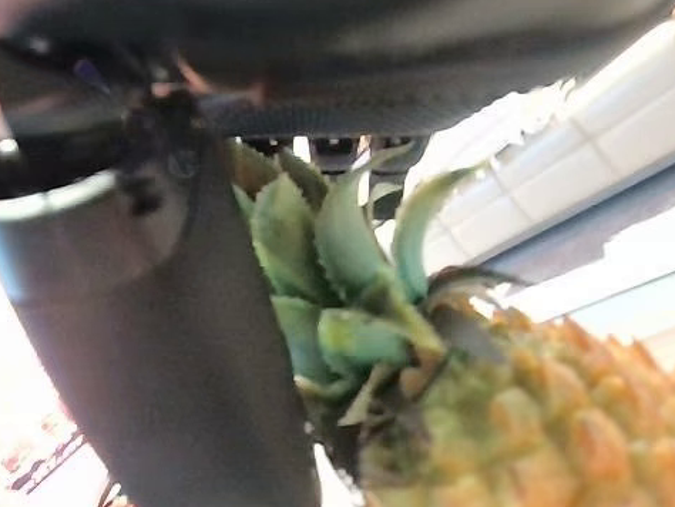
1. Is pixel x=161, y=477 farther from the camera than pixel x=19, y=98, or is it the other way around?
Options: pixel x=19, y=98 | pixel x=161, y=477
pixel x=161, y=477
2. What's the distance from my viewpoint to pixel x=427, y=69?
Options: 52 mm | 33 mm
52 mm
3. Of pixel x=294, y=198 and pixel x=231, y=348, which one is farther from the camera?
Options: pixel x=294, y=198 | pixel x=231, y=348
pixel x=294, y=198
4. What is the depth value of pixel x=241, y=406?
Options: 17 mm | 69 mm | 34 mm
69 mm
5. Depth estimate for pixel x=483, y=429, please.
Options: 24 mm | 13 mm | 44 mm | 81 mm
81 mm
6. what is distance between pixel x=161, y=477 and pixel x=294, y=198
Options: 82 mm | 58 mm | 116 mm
58 mm
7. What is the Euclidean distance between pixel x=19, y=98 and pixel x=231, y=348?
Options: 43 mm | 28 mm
43 mm
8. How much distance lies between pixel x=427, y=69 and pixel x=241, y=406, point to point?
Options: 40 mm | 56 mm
56 mm
